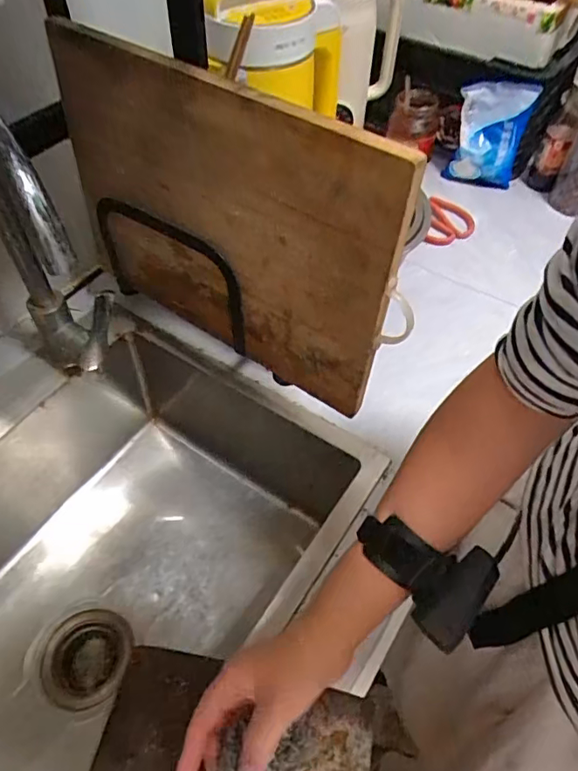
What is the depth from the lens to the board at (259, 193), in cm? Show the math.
Edges: (46, 35), (423, 179)
Real span across the view: about 37.8 cm
Span in the image = sqrt((423 - 46)^2 + (179 - 35)^2) = 404 px
Focal length: about 540 px
Depth = focal length * real span / span in the image = 540 * 37.8 / 404 = 50.5 cm
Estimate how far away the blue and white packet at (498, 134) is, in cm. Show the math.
Edges: (503, 81), (479, 185)
Real span across the view: about 17.1 cm
Span in the image = sqrt((503 - 479)^2 + (185 - 81)^2) = 107 px
Depth = focal length * real span / span in the image = 540 * 17.1 / 107 = 86.3 cm
